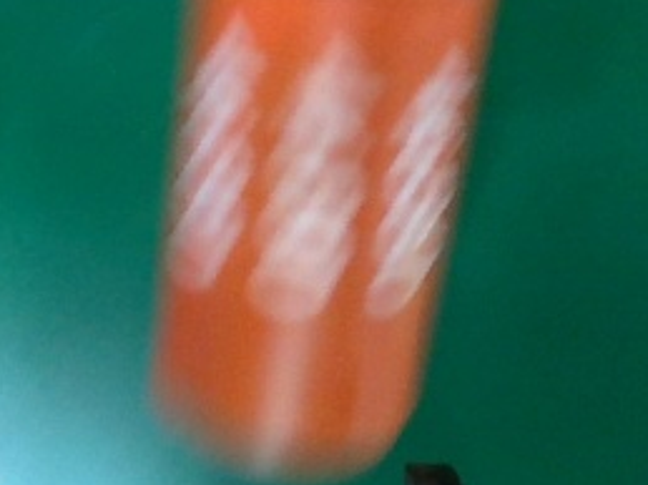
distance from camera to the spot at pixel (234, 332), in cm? 16.7cm
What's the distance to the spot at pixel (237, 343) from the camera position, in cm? 16.8cm
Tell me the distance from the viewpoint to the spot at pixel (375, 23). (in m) 0.145m
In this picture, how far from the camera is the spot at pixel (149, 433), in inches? 8.0in
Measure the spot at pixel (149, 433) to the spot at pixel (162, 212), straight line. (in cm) 4.9cm
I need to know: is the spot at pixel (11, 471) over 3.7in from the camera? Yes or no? yes
